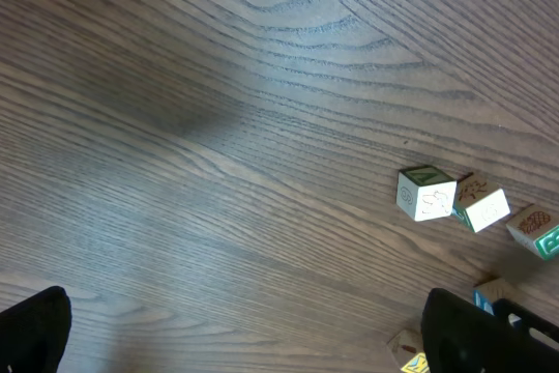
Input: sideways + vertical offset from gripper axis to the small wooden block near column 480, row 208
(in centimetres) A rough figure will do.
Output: 19cm right, 6cm down
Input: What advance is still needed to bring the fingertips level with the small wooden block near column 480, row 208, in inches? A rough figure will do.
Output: 6in
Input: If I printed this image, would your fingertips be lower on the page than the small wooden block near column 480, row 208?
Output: yes
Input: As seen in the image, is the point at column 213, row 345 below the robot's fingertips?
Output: yes
